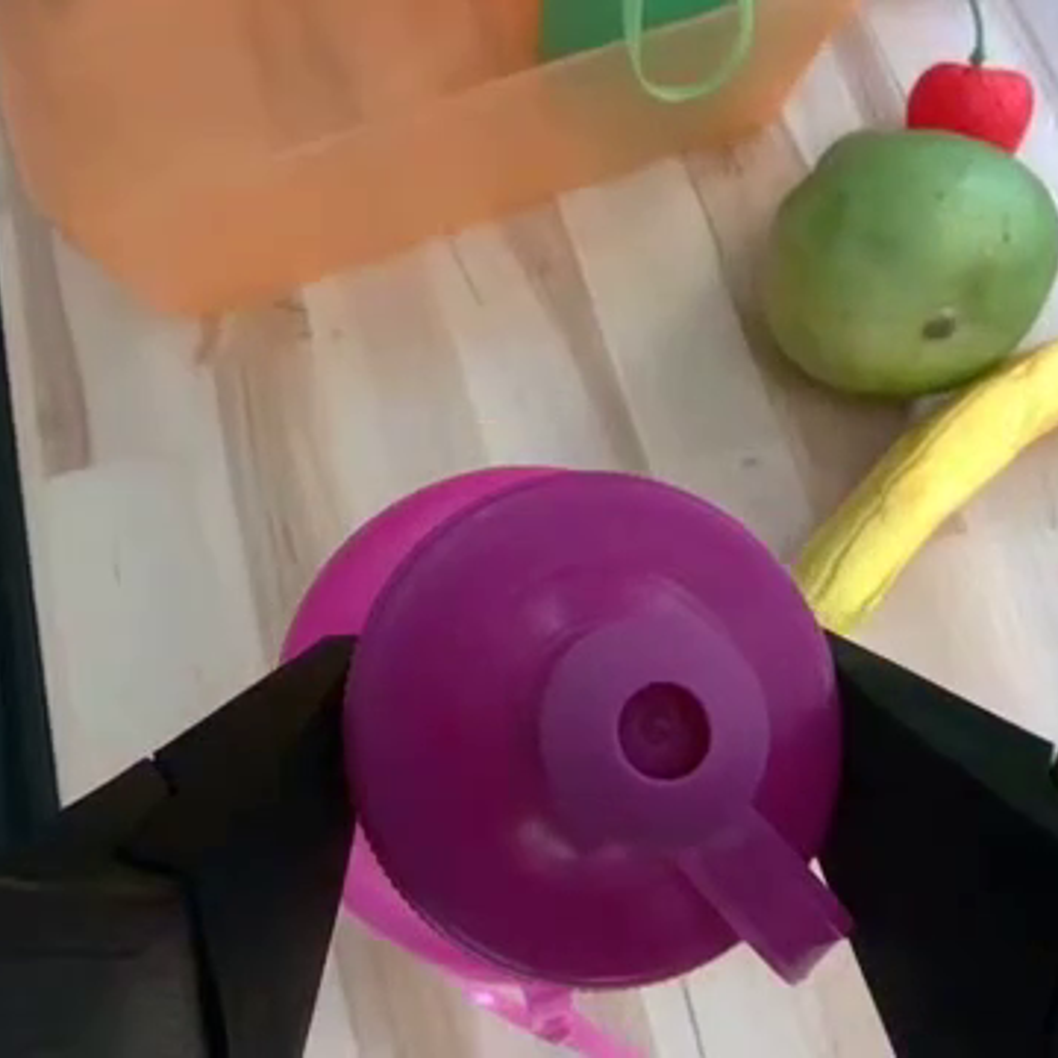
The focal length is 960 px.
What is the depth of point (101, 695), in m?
0.274
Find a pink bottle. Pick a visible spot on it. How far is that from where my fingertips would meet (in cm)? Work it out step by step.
Where the fingertips would meet: at (599, 685), depth ≈ 10.9 cm
Pink bottle: at (598, 709), depth ≈ 7.7 cm
Forward = object depth − fingertip depth = 7.7 − 10.9 = -3.2 cm
Right of the fingertips ≈ -0.3 cm
Down from the fingertips ≈ -0.4 cm
Total distance = √(forward² + right² + down²) = √((-3.2)² + (-0.3)² + (-0.4)²) = 3.2 cm
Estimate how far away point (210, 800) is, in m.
0.068
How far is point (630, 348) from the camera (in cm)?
30.6
